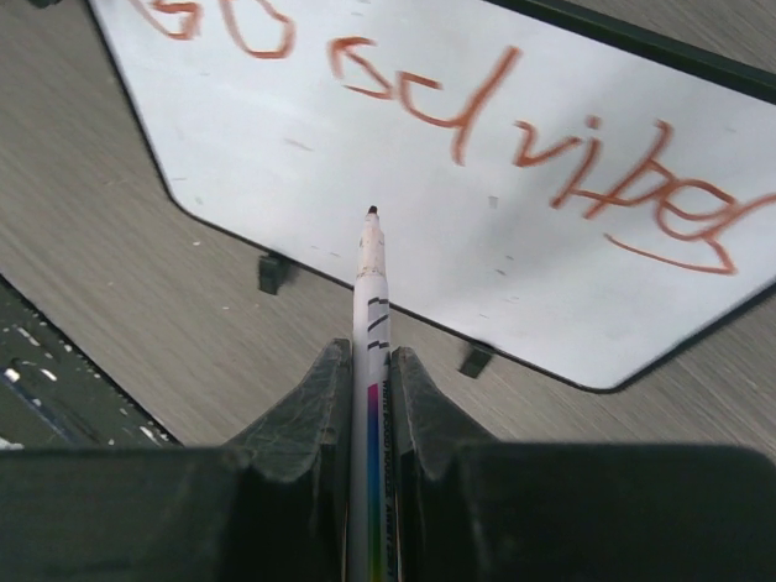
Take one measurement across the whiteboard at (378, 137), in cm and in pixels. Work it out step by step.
Actual size ~ 29.4 cm
Endpoints: (107, 41), (775, 280)
Size in pixels = sqrt((775 - 107)**2 + (280 - 41)**2) = 709 px
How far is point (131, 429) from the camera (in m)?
0.41
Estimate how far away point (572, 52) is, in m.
0.16
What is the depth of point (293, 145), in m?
0.25
